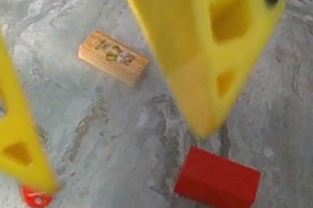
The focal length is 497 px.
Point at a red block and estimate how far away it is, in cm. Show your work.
Pixel: (217, 179)
Opposite edges: (180, 168), (255, 196)
Span in the image = √((255 - 180)² + (196 - 168)²) = 80 px
Physical span ≈ 6.1 cm
Distance from the camera = focal length × physical span / span in the image = 497 × 6.1 / 80 = 37.9 cm
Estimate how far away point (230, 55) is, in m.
0.122
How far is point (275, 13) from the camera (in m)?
0.123
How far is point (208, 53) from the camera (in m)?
0.120
